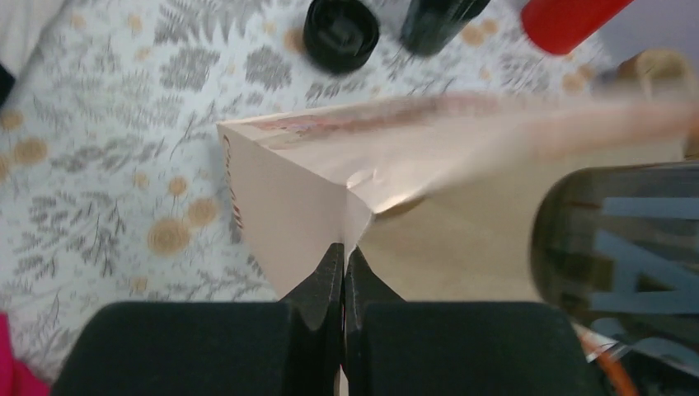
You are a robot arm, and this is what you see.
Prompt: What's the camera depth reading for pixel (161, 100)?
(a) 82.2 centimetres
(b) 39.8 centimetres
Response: (b) 39.8 centimetres

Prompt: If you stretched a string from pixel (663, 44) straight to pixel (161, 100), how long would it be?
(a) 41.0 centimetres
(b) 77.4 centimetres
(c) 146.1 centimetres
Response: (b) 77.4 centimetres

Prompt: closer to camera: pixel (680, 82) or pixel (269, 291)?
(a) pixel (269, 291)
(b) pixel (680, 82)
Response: (a) pixel (269, 291)

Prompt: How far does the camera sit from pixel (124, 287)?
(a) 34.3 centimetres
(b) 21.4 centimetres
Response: (a) 34.3 centimetres

